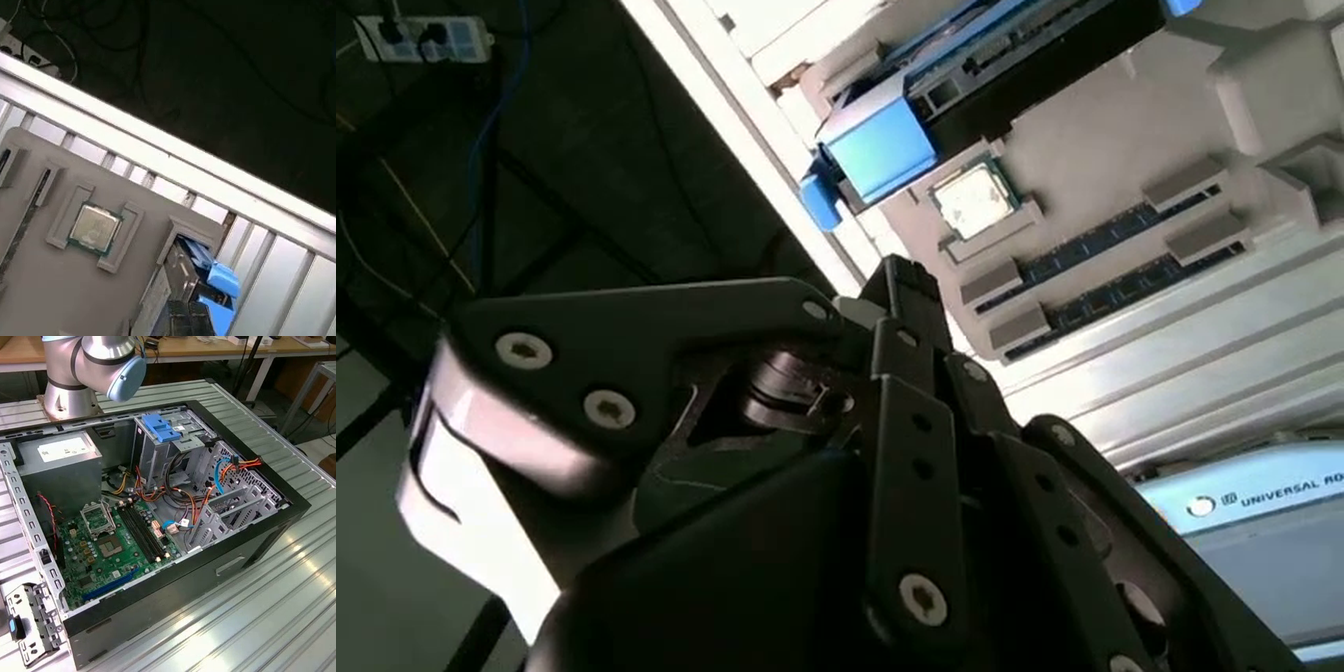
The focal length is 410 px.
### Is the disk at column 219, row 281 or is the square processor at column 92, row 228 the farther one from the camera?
the square processor

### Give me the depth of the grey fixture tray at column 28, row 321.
13.9 in

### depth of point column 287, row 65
47.7 in

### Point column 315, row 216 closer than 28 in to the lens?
yes

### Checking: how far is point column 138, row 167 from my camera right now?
14.4 in

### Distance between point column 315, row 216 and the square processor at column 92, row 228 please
7.7 in

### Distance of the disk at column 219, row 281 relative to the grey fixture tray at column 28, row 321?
8.8 in

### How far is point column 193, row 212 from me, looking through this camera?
14.2 in

